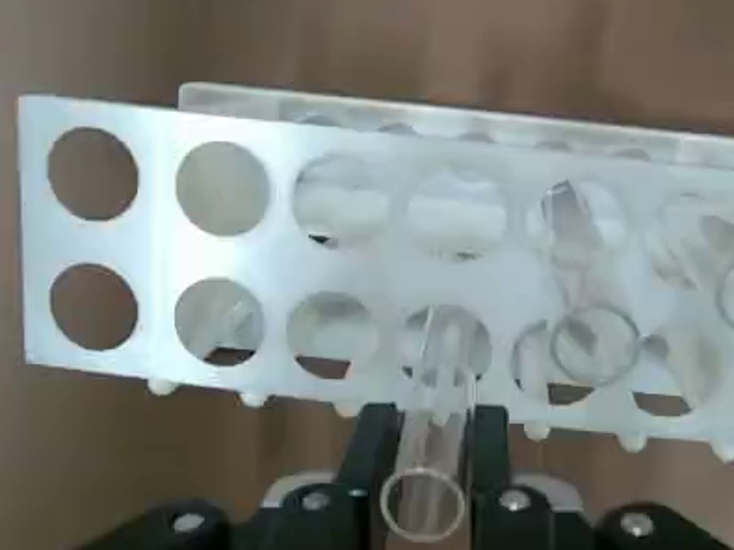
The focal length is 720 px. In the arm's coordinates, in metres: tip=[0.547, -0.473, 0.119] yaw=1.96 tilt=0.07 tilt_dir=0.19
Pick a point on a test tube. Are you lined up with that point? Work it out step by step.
Test tube: at (424, 506)
Spot straight below the gripper: (437, 444)
Offset right in the image ≈ 0.000 m
Offset up in the image ≈ 0.002 m
Image right, in the arm's axes = (cos(yaw), sin(yaw)) = (cos(1.96), sin(1.96)) = (-0.379, 0.925)
Image up, in the arm's axes = (-sin(yaw), cos(yaw)) = (-0.925, -0.379)
Move = offset right * image right + offset up * image up = 0.000 * (-0.379, 0.925) + 0.002 * (-0.925, -0.379) = (-0.002, -0.001) m
New position = tip + move = (0.547, -0.473) + (-0.002, -0.001) = (0.545, -0.474) m
Length of the move = sqrt((-0.002)^2 + (-0.001)^2) = 0.002 m
Lined up (within 0.02 m)? 0.002 < 0.02, so yes
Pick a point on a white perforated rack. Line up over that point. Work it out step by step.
White perforated rack: at (333, 210)
Spot straight below the gripper: (437, 444)
Offset right in the image ≈ -0.027 m
Offset up in the image ≈ 0.046 m
Image right, in the arm's axes = (cos(yaw), sin(yaw)) = (cos(1.96), sin(1.96)) = (-0.379, 0.925)
Image up, in the arm's axes = (-sin(yaw), cos(yaw)) = (-0.925, -0.379)
Move = offset right * image right + offset up * image up = -0.027 * (-0.379, 0.925) + 0.046 * (-0.925, -0.379) = (-0.032, -0.042) m
New position = tip + move = (0.547, -0.473) + (-0.032, -0.042) = (0.515, -0.515) m
Length of the move = sqrt((-0.032)^2 + (-0.042)^2) = 0.053 m
Lined up to begin with (within 0.02 m)? 0.053 >= 0.02, so no
